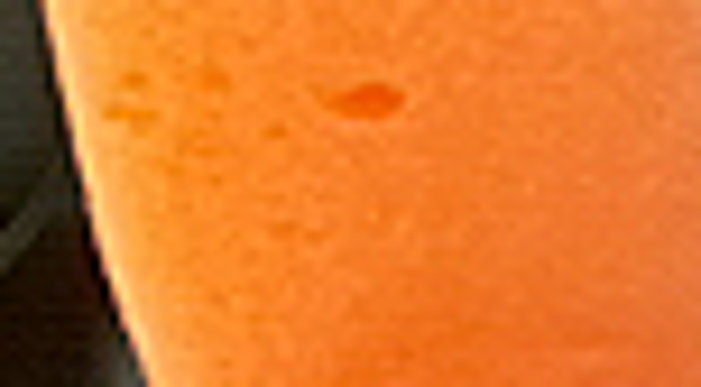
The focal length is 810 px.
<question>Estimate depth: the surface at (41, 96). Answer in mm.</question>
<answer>291 mm</answer>
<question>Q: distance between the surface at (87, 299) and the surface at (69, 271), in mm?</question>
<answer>11 mm</answer>
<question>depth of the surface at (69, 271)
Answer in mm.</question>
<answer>241 mm</answer>
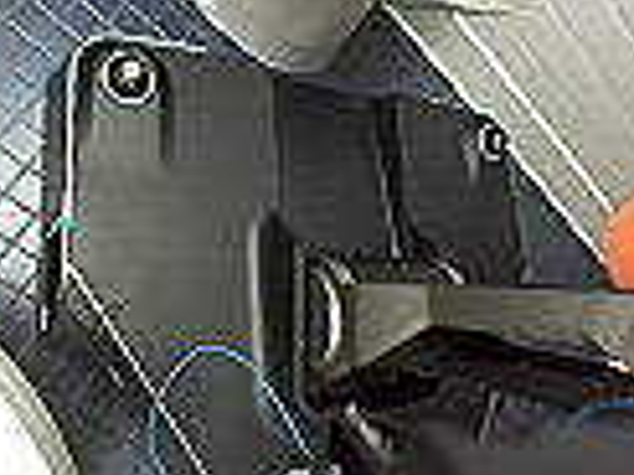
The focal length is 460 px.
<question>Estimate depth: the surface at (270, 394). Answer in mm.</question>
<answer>473 mm</answer>
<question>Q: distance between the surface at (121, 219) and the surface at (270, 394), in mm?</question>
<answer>234 mm</answer>
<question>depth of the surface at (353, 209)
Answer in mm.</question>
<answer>626 mm</answer>
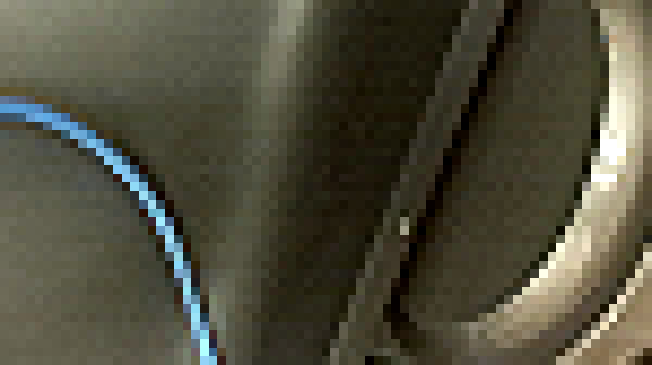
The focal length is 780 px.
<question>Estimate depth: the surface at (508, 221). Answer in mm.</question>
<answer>183 mm</answer>
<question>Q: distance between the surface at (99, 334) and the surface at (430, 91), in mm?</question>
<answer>109 mm</answer>
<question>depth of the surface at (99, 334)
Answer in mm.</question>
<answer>210 mm</answer>
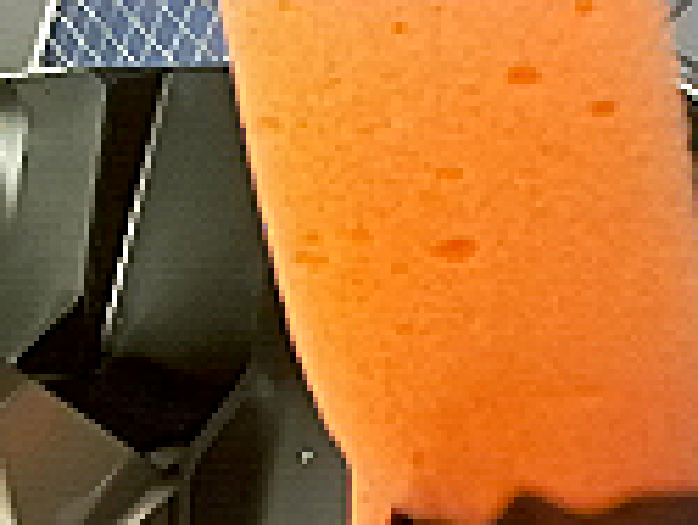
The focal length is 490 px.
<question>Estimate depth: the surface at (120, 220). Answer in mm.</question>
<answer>425 mm</answer>
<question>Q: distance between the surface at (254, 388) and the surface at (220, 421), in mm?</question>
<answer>27 mm</answer>
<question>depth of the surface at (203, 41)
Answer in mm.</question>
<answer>715 mm</answer>
